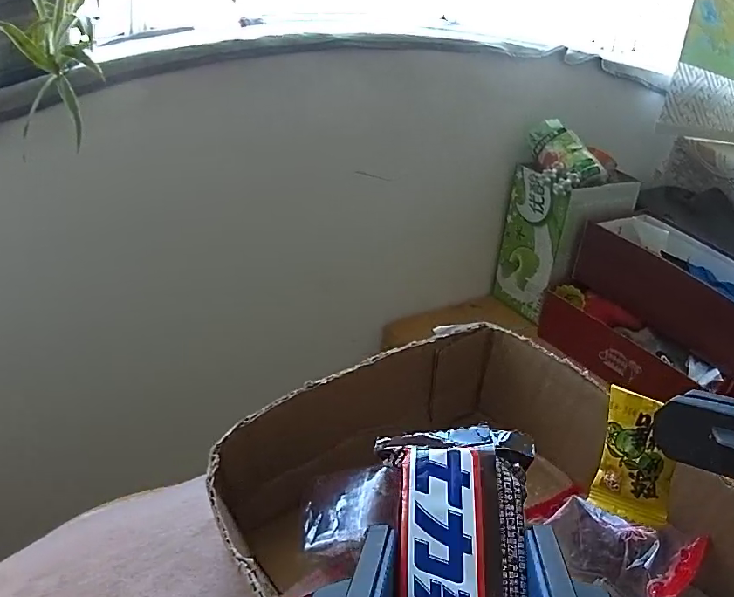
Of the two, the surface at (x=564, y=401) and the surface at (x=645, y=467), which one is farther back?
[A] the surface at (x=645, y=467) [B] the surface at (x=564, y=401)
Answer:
B
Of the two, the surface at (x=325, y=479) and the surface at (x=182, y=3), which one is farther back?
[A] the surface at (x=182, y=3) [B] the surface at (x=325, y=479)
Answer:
A
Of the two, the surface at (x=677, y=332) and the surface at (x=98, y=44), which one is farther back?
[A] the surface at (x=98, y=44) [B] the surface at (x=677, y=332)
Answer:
A
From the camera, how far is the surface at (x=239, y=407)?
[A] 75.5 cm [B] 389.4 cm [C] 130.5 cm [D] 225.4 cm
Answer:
A
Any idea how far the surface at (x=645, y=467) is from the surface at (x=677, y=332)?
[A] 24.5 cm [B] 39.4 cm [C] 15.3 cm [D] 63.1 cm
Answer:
D
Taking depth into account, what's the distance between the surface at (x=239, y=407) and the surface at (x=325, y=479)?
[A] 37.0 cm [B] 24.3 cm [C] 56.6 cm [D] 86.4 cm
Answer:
C
